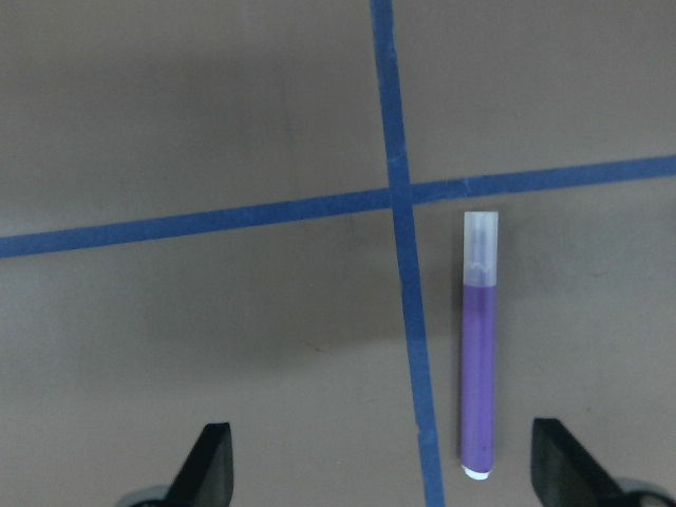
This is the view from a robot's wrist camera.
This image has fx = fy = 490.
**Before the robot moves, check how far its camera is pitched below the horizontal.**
roughly 84°

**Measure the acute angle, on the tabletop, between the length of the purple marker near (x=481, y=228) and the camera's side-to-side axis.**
roughly 89°

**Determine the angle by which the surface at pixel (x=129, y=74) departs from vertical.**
roughly 90°

